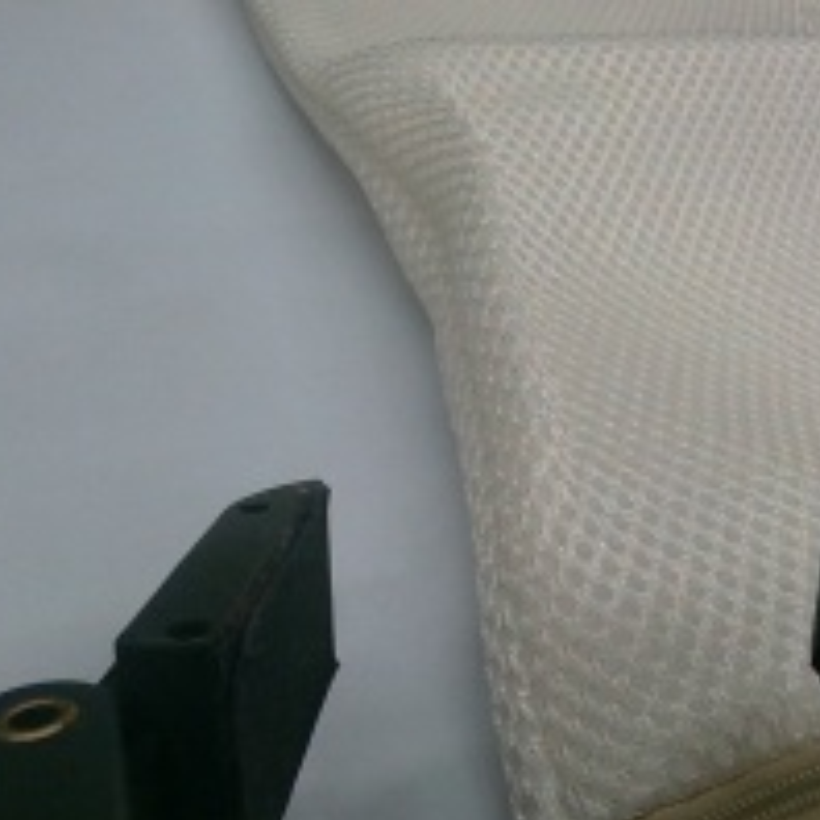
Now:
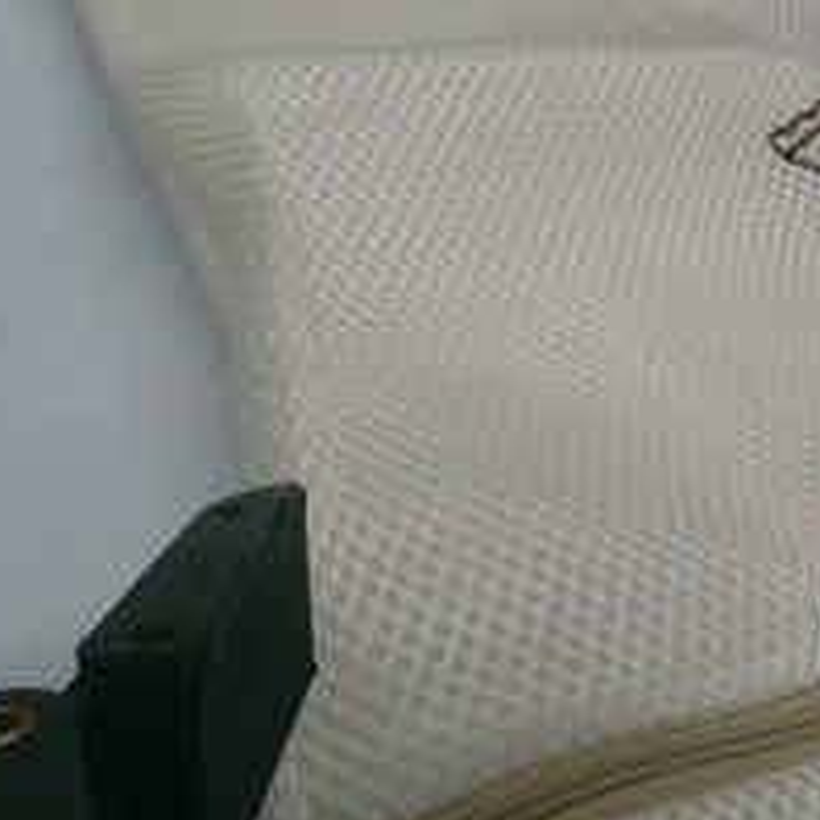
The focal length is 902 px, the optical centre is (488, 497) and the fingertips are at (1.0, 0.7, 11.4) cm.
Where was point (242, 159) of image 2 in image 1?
[442, 140]
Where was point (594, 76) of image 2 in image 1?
[782, 65]
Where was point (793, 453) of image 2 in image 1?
out of view
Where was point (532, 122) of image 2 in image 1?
[722, 109]
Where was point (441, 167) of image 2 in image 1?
[635, 151]
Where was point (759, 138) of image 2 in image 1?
out of view
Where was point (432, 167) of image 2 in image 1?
[627, 150]
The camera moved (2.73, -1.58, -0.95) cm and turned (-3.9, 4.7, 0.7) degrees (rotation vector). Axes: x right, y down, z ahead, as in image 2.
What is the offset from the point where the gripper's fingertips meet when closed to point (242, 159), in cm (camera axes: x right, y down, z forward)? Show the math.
Same point in image 1: (442, 140)
Lens distortion: small
With the camera's turn undone = (442, 140) rotated by (3.9, -4.7, -0.7) degrees = (360, 65)
Shift in x = 360 - 242 = 118 px
Pixels from centre = 360 - 488 = -128 px
Depth = (focal length * move right - pixels from centre * move ahead) / shift = (902 * 2.73 - (-128) * (-0.95)) / 118 = (2462.46 - 121.6) / 118 = 2340.86 / 118 = 19.8 cm
Right of the camera = (x - centre x) * depth / focal length = (242 - 488) * 19.8 / 902 = -5.4 cm
Down from the camera = (y - centre y) * depth / focal length = (159 - 497) * 19.8 / 902 = -7.4 cm
Offset = (right, down, depth) - fingertips = (-5.4, -7.4, 19.8) - (1.0, 0.7, 11.4) = (-6.4, -8.1, 8.4) cm
Between the fingers? no
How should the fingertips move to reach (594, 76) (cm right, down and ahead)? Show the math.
Same point in image 1: (782, 65)
Lens distortion: small
With the camera's turn undone = (782, 65) rotated by (3.9, -4.7, -0.7) degrees = (705, -5)
Shift in x = 705 - 594 = 111 px
Pixels from centre = 705 - 488 = 217 px
Depth = (focal length * move right - pixels from centre * move ahead) / shift = (902 * 2.73 - 217 * (-0.95)) / 111 = (2462.46 - (-206.15)) / 111 = 2668.61 / 111 = 24.0 cm
Right of the camera = (x - centre x) * depth / focal length = (594 - 488) * 24.0 / 902 = 2.8 cm
Down from the camera = (y - centre y) * depth / focal length = (76 - 497) * 24.0 / 902 = -11.2 cm
Offset = (right, down, depth) - fingertips = (2.8, -11.2, 24.0) - (1.0, 0.7, 11.4) = (1.8, -11.9, 12.6) cm
Between the fingers? no
